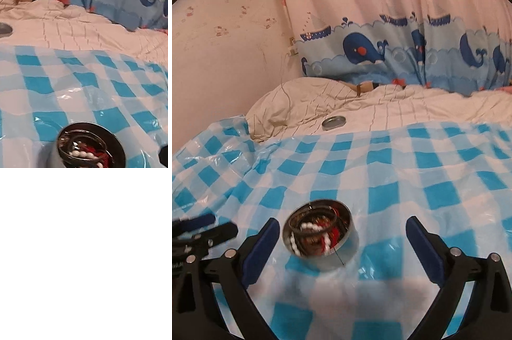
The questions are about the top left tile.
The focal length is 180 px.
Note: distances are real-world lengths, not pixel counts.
How far would I have to move to get from the spot at (139,1) to the spot at (6,102) in a straight line? approx. 951 millimetres
At what distance from the camera does the bed near (87,38) appear? approx. 710 millimetres
Find the depth of the spot at (89,119). approx. 320 millimetres
Can you tell how far the spot at (139,1) is from the camera? approx. 946 millimetres
Estimate the camera's range to the spot at (1,58). approx. 397 millimetres
Quick one: depth of the spot at (6,102)? approx. 280 millimetres
